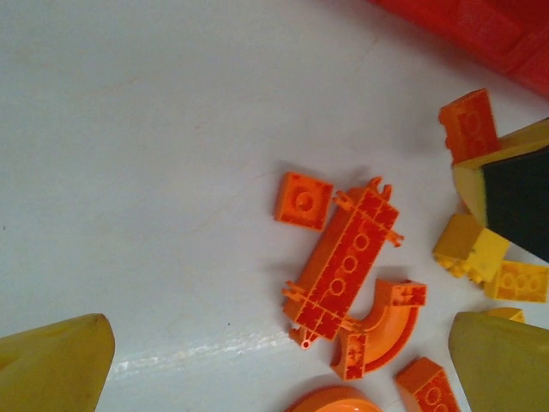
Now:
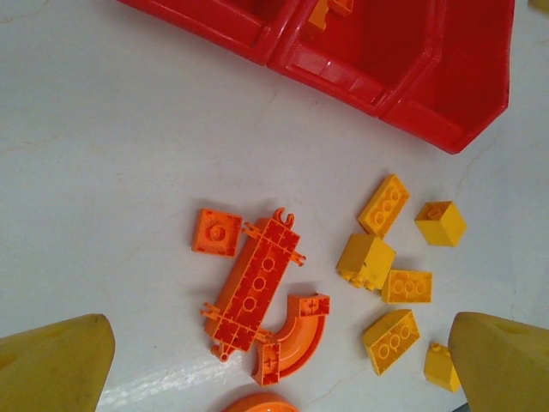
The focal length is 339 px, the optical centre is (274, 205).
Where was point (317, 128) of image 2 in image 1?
[422, 84]
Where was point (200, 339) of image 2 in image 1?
[278, 320]
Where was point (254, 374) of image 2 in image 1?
[334, 365]
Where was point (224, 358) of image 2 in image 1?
[305, 345]
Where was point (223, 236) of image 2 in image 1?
[310, 206]
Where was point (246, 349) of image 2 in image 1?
[330, 338]
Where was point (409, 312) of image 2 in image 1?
[519, 311]
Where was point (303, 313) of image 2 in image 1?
[395, 302]
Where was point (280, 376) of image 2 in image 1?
[364, 371]
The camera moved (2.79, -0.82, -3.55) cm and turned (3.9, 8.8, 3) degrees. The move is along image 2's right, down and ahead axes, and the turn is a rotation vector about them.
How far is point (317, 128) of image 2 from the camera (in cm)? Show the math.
In image 1: (422, 84)
Lens distortion: small
Without the rotation = (422, 84) rotated by (-3.9, -8.8, -3) degrees = (356, 109)
Parallax in x = 356 − 317 = 39 px
Pixels from centre = 356 − 274 = 82 px
Depth = (focal length × move right − pixels from centre × move ahead) / parallax = (339 × 2.79 − 82 × (-3.55)) / 39 = (945.81 − (-291.1)) / 39 = 1236.91 / 39 = 31.7 cm
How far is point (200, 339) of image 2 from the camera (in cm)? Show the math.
In image 1: (278, 320)
Lens distortion: small
Without the rotation = (278, 320) rotated by (-3.9, -8.8, -3) degrees = (232, 349)
Parallax in x = 232 − 200 = 32 px
Pixels from centre = 232 − 274 = -42 px
Depth = (focal length × move right − pixels from centre × move ahead) / parallax = (339 × 2.79 − (-42) × (-3.55)) / 32 = (945.81 − 149.1) / 32 = 796.71 / 32 = 24.9 cm
